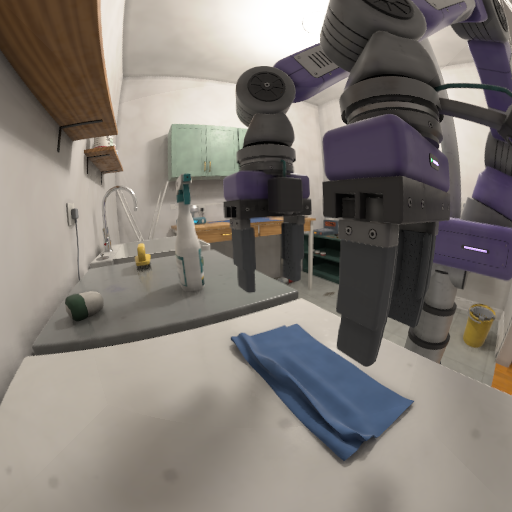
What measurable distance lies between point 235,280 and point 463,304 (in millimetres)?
2600

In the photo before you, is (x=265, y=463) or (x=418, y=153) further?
(x=265, y=463)

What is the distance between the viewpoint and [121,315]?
1.215ft

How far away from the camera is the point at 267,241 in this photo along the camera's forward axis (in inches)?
117.88

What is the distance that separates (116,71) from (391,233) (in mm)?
2380

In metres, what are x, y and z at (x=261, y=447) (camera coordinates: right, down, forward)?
(0.005, 0.162, 0.136)

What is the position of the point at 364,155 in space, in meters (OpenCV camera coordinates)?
(0.049, -0.045, 0.083)

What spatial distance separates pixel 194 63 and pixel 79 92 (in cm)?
226.6

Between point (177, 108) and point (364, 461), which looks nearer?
point (364, 461)

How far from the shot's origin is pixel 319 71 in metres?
0.19

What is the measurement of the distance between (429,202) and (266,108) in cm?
18.7

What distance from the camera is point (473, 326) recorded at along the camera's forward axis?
1.06 metres

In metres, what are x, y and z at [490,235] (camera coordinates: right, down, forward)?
(0.436, -0.038, 0.238)

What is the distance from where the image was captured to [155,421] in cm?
15.6

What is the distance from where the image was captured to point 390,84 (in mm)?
72

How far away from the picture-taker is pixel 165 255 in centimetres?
95.6

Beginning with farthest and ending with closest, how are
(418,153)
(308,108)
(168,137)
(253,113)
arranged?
1. (308,108)
2. (168,137)
3. (253,113)
4. (418,153)

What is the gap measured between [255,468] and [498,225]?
0.55 meters

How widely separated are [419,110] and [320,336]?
0.30 meters

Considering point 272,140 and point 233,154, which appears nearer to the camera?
point 272,140

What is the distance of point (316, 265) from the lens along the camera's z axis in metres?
3.47

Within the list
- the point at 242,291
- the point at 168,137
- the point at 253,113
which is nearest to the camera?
the point at 253,113

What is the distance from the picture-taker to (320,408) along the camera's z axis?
16.5 centimetres
